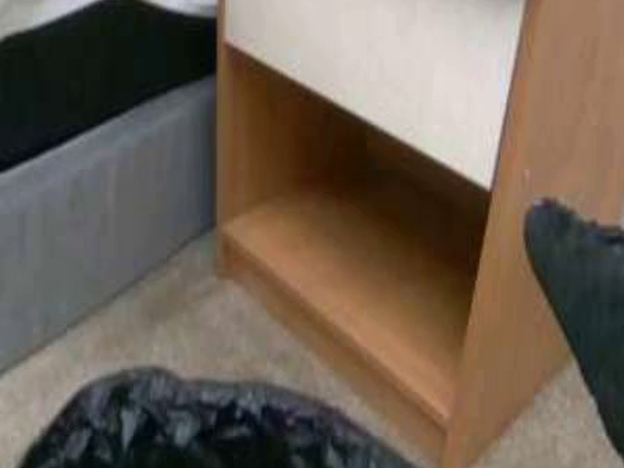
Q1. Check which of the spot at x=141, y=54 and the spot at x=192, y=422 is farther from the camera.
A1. the spot at x=141, y=54

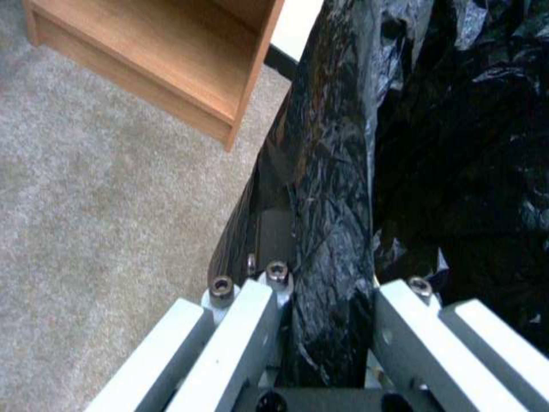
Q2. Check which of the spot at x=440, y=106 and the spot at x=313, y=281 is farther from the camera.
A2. the spot at x=440, y=106

